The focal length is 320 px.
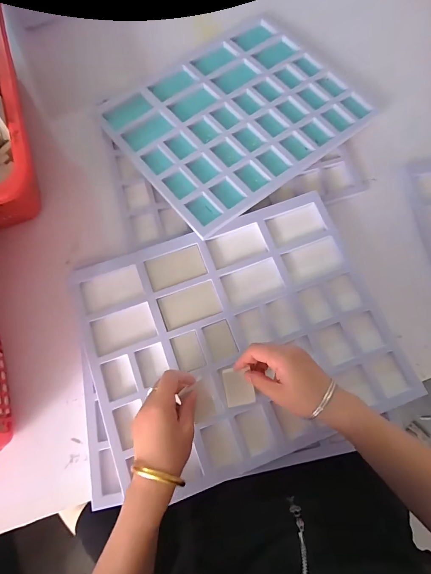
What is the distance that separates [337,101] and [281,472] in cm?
62.4

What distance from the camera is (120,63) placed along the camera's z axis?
61.3cm

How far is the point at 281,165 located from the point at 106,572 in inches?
22.95

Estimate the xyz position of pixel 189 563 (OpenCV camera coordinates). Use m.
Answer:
(-0.031, 0.334, 0.387)

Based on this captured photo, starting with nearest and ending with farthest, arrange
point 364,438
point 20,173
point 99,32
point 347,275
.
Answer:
point 364,438
point 20,173
point 347,275
point 99,32

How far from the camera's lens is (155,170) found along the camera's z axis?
1.787 ft

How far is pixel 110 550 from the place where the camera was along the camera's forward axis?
314 millimetres

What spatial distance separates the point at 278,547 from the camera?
35.9 centimetres

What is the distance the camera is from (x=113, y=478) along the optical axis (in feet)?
1.390

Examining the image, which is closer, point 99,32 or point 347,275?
point 347,275

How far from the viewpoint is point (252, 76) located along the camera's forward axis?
61.0cm

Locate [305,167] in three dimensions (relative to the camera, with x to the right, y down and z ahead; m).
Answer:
(0.157, -0.207, 0.557)

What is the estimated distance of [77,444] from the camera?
465 mm

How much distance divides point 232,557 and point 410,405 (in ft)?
3.467

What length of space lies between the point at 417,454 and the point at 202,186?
457 mm

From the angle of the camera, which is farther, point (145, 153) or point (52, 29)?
point (52, 29)

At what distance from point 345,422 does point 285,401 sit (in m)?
0.069

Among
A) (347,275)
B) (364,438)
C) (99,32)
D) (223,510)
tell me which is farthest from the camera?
(99,32)

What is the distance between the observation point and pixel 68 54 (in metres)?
0.618

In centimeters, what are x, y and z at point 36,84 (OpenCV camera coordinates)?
(-35.6, -40.2, 63.7)

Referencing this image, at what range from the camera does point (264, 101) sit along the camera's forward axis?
58.9 centimetres

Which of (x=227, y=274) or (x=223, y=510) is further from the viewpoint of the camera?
(x=227, y=274)

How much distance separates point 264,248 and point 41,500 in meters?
0.487
